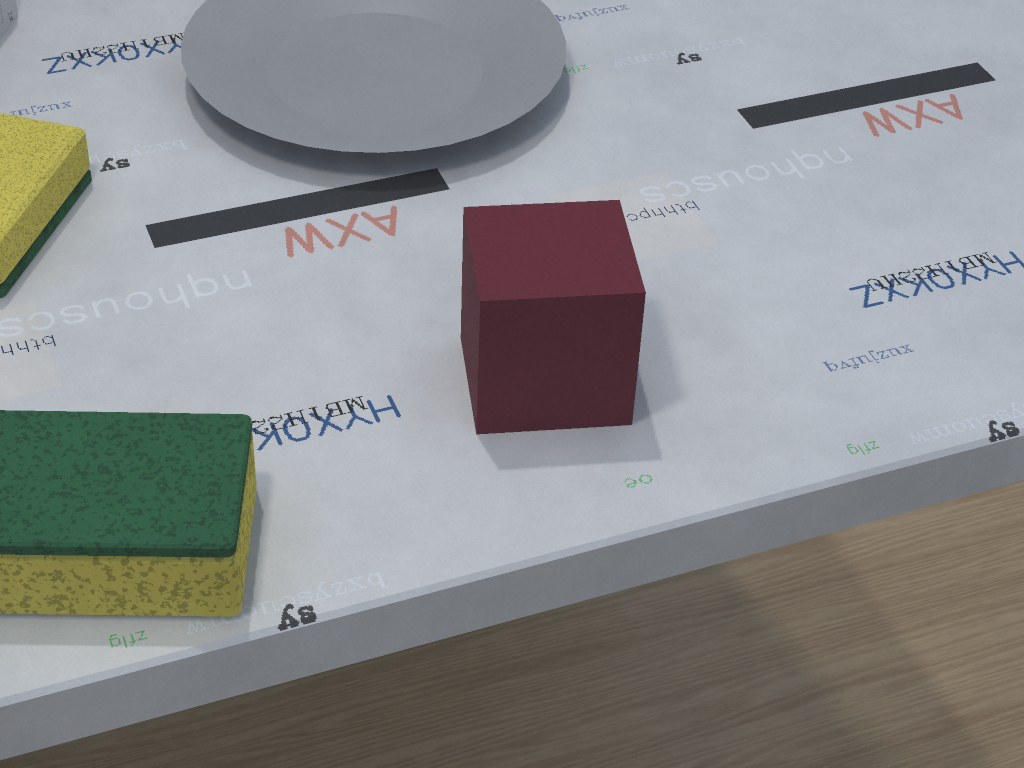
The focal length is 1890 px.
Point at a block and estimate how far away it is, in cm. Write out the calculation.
Location: (550, 316)
Endpoints: (548, 203), (558, 429)
Size in pixels = √((558 - 548)² + (429 - 203)²) = 226 px
Actual size ≈ 8.5 cm
Distance = focal length · actual size / size in pixels = 1890 · 8.5 / 226 = 71.1 cm
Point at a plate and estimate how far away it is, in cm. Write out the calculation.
Location: (373, 68)
Endpoints: (187, 76), (560, 76)
Size in pixels = 560 - 187 = 373 px
Actual size ≈ 16.9 cm
Distance = focal length · actual size / size in pixels = 1890 · 16.9 / 373 = 85.6 cm
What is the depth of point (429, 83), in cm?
88.4
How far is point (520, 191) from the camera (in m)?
0.829
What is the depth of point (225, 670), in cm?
63.9
